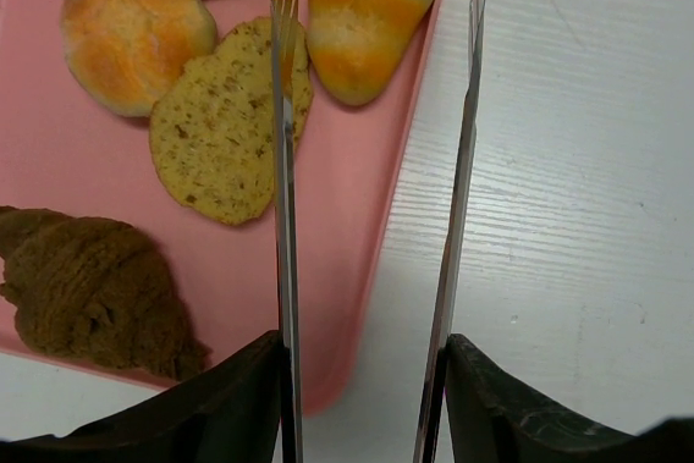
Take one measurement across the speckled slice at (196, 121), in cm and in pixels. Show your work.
Actual size: about 5.3 cm
Edges: (150, 121), (273, 121)
Size in the image = 273 - 150 = 123 px
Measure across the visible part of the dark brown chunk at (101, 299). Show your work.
Actual size: about 6.7 cm
Edges: (92, 362), (114, 220)
Size in the image = sqrt((114 - 92)^2 + (362 - 220)^2) = 144 px
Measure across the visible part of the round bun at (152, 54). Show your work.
Actual size: about 6.1 cm
Edges: (66, 54), (207, 54)
Size in the image = 207 - 66 = 141 px
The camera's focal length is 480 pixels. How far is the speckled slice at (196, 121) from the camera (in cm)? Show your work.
Depth = focal length * actual size / size in the image = 480 * 5.3 / 123 = 20.7 cm
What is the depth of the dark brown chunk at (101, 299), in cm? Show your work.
Depth = focal length * actual size / size in the image = 480 * 6.7 / 144 = 22.3 cm
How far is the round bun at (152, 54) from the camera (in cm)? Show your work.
Depth = focal length * actual size / size in the image = 480 * 6.1 / 141 = 20.8 cm
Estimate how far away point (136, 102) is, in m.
0.21
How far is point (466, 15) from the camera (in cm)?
24.0
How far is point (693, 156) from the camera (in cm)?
24.4
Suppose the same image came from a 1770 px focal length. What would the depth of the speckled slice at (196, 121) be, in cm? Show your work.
Depth = focal length * actual size / size in the image = 1770 * 5.3 / 123 = 76.3 cm
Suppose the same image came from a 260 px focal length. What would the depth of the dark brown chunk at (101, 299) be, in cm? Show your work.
Depth = focal length * actual size / size in the image = 260 * 6.7 / 144 = 12.1 cm
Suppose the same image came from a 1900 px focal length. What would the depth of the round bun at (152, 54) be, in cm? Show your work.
Depth = focal length * actual size / size in the image = 1900 * 6.1 / 141 = 82.2 cm
